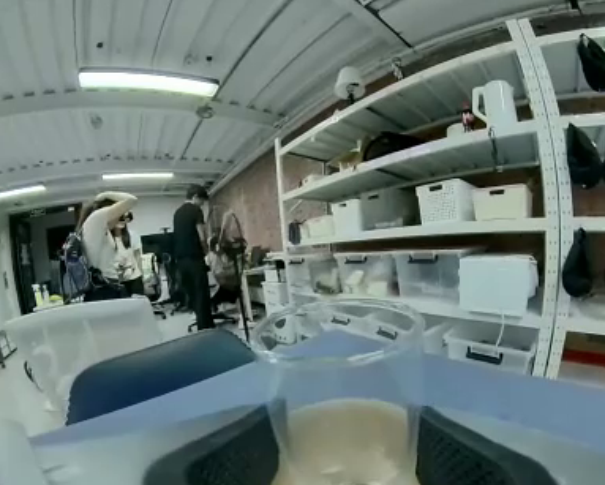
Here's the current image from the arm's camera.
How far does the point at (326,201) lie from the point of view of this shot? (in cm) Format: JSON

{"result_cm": 238.5}

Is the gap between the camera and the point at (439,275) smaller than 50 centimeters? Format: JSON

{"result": false}

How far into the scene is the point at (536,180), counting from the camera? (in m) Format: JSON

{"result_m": 1.061}

